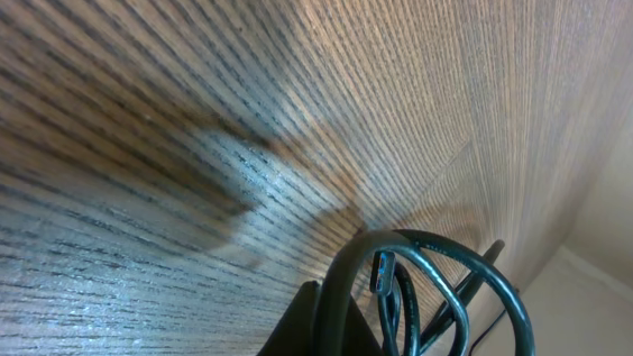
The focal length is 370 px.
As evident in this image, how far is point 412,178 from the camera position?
0.482ft

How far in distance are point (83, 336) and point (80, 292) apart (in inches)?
0.54

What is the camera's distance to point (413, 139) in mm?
131

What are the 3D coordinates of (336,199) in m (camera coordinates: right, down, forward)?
(0.007, 0.007, 0.119)

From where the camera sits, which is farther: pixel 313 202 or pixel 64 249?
pixel 313 202

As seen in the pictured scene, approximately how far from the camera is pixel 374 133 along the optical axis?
0.11 metres

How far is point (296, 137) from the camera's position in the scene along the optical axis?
0.303 ft

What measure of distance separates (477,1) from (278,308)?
4.85 inches

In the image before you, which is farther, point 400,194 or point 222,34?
point 400,194

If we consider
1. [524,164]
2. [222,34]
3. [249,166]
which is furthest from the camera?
[524,164]

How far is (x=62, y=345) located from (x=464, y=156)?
0.531 feet

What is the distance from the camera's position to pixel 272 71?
7.7 centimetres

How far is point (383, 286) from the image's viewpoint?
15.6 centimetres

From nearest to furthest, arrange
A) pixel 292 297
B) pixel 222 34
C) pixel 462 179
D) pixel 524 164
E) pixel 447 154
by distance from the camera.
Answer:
pixel 222 34 → pixel 292 297 → pixel 447 154 → pixel 462 179 → pixel 524 164

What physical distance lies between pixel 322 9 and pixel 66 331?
8.7cm

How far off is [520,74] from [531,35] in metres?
0.02

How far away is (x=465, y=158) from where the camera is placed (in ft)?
0.57

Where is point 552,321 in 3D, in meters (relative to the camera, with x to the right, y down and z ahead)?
(0.572, 0.347, 0.858)

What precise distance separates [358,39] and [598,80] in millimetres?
275

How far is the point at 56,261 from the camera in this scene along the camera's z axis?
6.9cm

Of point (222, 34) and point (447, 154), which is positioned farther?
point (447, 154)

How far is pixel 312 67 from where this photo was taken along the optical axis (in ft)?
0.28

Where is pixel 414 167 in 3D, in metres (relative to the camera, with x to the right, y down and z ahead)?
(0.039, -0.004, 0.144)
